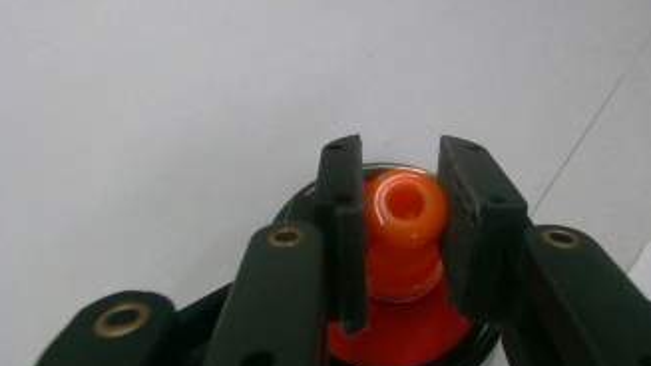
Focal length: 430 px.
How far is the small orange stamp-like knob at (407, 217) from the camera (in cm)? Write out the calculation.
Real span ≈ 3.1 cm
Edge pixels: (407, 170), (407, 299)
Span in pixels = 299 − 170 = 129 px
Distance from the camera = focal length × real span ÷ span in pixels = 430 × 3.1 ÷ 129 = 10.3 cm
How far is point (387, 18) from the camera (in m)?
0.184
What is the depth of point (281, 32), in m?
0.178
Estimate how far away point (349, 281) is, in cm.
7.9
